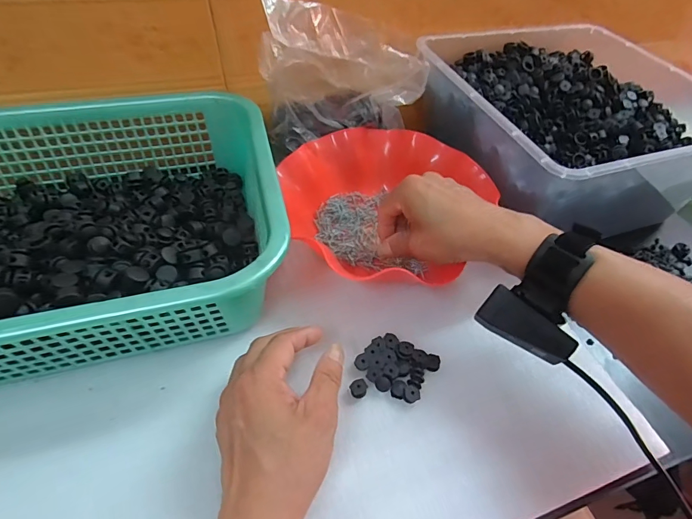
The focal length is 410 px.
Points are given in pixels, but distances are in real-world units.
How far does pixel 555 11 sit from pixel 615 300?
482 mm

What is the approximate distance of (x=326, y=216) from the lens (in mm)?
461

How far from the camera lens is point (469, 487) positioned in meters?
0.300

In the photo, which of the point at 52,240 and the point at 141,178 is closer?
the point at 52,240

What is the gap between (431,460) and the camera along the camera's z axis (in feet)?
1.014

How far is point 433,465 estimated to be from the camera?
30.7cm

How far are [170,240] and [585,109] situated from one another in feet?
1.624

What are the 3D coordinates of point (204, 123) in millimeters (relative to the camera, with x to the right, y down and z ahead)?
(-162, -157, 491)

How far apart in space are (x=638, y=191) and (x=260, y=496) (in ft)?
1.824

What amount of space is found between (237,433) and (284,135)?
0.337 meters

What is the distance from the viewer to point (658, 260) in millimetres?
457

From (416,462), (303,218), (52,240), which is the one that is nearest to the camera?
(416,462)

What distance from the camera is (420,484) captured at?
297 millimetres

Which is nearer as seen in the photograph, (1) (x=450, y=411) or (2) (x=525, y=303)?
(2) (x=525, y=303)

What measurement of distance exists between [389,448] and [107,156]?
437mm

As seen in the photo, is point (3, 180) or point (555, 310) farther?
point (3, 180)

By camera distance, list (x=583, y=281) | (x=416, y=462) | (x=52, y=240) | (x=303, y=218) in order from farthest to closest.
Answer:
(x=303, y=218)
(x=52, y=240)
(x=416, y=462)
(x=583, y=281)

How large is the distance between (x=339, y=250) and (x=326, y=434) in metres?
0.205

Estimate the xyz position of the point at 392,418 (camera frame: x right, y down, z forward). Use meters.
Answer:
(0.038, 0.127, 0.327)

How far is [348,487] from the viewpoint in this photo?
11.58 inches

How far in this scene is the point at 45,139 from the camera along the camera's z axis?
0.466 metres

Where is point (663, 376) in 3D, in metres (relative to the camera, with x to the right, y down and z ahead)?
(0.204, 0.075, 0.251)

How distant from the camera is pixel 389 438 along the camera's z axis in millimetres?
317
